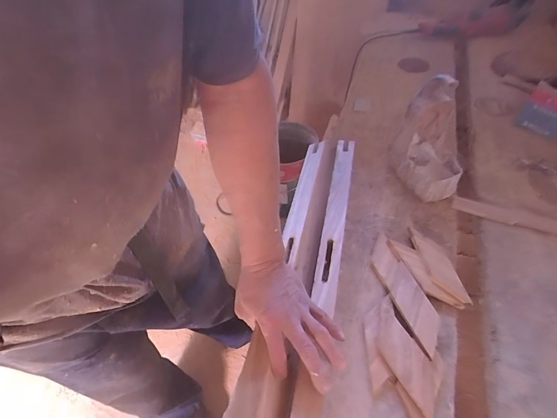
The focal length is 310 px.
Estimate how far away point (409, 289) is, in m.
0.55
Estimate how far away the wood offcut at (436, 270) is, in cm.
58.1
